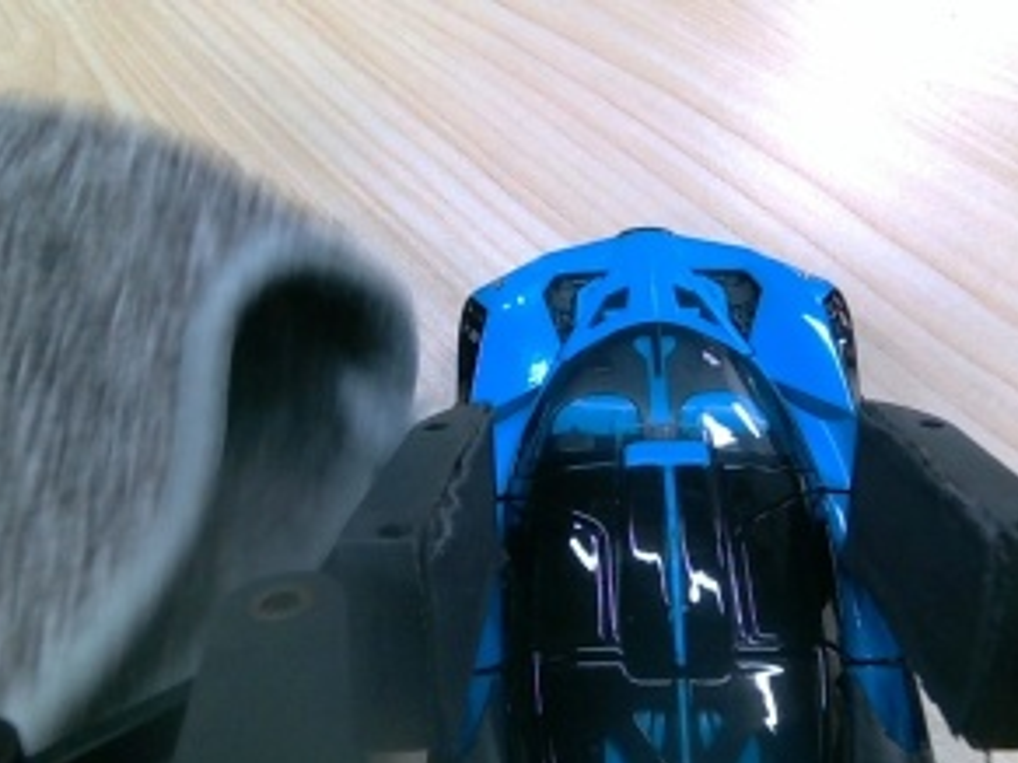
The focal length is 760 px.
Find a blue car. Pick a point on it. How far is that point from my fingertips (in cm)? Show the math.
Where the fingertips would meet: pixel (667, 463), depth ≈ 11.2 cm
Blue car: pixel (704, 691), depth ≈ 7.5 cm
Ahead = object depth - fingertip depth = 7.5 - 11.2 = -3.7 cm
Right of the fingertips ≈ 0.1 cm
Down from the fingertips ≈ 2.0 cm
Straight-line distance = √(ahead² + right² + down²) = √((-3.7)² + 0.1² + 2.0²) = 4.2 cm
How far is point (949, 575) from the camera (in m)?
0.072
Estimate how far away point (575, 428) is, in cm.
10.1
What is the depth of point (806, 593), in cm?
8.3
